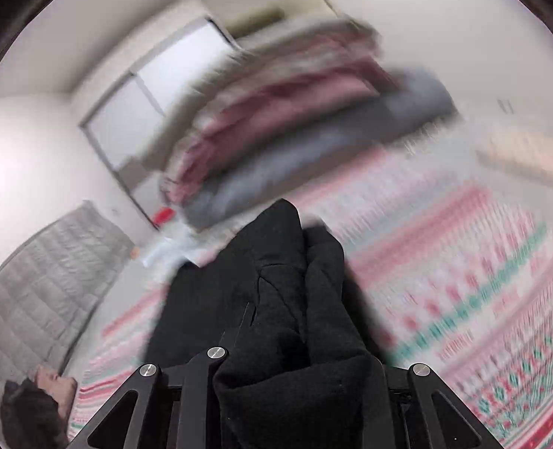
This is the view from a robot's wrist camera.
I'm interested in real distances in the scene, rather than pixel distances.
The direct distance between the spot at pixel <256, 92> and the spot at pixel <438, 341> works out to 615 mm.
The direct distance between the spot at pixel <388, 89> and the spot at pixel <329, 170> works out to 282 mm.
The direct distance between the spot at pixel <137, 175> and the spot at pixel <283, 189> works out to 1810 mm.
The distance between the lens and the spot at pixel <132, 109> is 1523 mm.
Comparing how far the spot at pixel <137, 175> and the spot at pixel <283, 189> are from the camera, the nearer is the spot at pixel <283, 189>.
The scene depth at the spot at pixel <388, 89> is 472 mm.
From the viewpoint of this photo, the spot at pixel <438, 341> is 146 mm away.
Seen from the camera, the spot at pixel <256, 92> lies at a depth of 524 mm.
